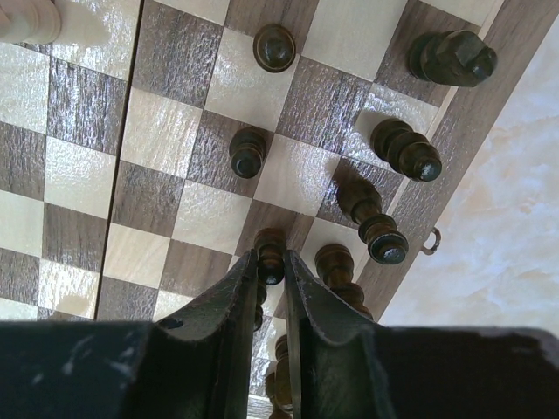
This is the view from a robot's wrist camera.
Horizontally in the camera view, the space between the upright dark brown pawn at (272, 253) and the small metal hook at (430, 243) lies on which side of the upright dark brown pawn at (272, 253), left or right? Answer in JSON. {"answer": "right"}
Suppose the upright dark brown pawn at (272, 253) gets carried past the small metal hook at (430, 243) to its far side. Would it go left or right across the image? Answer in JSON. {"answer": "right"}
